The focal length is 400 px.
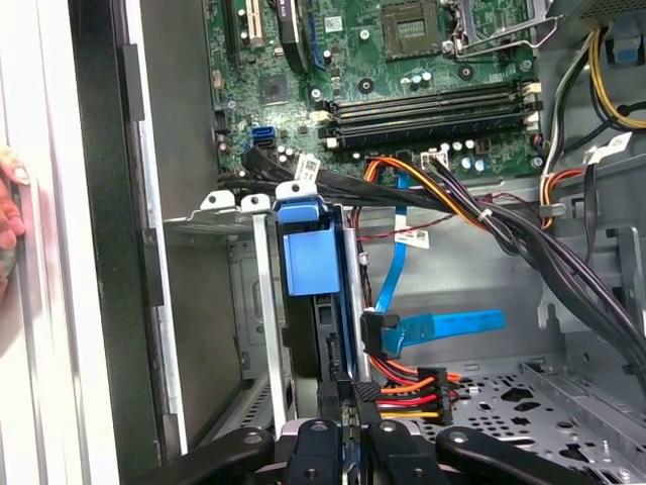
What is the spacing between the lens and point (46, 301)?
0.350 meters

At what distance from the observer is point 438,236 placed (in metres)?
0.320

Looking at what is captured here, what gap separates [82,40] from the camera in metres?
0.159

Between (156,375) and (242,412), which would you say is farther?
(242,412)

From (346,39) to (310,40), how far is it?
3.6cm

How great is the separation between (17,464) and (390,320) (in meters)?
0.405

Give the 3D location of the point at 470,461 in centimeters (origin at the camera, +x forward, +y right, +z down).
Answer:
(9.9, 3.8, 5.4)

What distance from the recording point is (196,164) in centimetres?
25.7

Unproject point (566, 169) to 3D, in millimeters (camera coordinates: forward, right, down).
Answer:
(294, 182, -57)

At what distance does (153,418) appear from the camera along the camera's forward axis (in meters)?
0.158

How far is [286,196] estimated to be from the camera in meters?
0.167

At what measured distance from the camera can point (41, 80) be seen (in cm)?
34.9

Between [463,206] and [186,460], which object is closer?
[186,460]

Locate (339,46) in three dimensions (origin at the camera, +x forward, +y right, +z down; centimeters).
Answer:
(30.7, 1.5, -15.4)

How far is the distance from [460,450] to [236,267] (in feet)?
0.823

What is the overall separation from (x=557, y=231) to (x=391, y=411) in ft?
0.600

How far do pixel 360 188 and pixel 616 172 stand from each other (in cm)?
13.8

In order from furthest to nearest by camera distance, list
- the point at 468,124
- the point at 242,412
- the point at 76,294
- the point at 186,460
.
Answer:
the point at 76,294 → the point at 468,124 → the point at 242,412 → the point at 186,460

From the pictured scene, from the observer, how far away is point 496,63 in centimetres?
29.6

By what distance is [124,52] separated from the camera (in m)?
0.162

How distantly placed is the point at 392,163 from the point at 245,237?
0.434 ft

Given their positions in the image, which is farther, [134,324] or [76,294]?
[76,294]

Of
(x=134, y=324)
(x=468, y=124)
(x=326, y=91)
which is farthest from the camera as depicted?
(x=326, y=91)
